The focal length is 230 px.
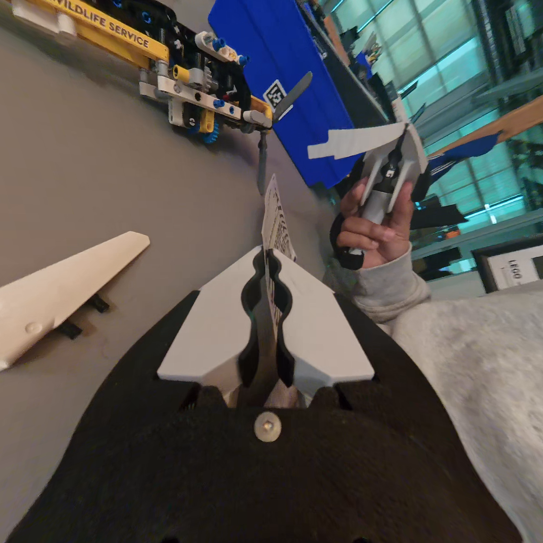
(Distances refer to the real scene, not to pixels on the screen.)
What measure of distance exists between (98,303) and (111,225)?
4.8 cm

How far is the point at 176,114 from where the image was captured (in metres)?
0.180

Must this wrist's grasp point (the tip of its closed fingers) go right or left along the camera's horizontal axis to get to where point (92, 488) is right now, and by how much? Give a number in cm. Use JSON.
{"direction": "left", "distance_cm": 3.3}

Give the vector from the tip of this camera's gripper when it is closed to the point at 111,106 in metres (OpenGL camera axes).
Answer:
(-0.109, 0.098, -0.003)

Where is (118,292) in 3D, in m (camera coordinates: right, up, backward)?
(-0.082, -0.011, -0.122)

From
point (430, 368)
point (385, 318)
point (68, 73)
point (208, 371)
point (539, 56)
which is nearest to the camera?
point (208, 371)

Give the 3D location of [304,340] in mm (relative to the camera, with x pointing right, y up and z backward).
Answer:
(11, -23, -75)

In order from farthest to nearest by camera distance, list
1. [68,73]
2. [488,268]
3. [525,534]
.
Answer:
1. [488,268]
2. [68,73]
3. [525,534]

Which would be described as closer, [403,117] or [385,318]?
[385,318]

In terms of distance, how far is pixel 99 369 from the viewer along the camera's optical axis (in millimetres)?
106

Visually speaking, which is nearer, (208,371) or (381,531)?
(381,531)

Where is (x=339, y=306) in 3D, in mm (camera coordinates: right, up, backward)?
(26, -14, -89)

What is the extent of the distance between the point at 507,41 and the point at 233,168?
6.569m

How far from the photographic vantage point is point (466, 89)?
184.98 inches

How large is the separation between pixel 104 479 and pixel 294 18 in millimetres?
417

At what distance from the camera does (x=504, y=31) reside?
380.7 centimetres

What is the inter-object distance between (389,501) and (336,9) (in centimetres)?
774.9

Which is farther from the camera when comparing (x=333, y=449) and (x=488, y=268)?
(x=488, y=268)

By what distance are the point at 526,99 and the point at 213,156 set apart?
19.291ft

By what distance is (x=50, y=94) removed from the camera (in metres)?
0.128

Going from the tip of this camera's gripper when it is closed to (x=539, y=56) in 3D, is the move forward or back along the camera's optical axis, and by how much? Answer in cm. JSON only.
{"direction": "forward", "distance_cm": 305.1}

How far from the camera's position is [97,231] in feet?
0.408

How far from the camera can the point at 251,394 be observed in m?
0.167

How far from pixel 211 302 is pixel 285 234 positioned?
0.464 feet

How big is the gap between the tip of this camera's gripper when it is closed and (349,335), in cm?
8.8

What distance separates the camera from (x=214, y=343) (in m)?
0.074

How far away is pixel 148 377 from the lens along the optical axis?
0.064 meters
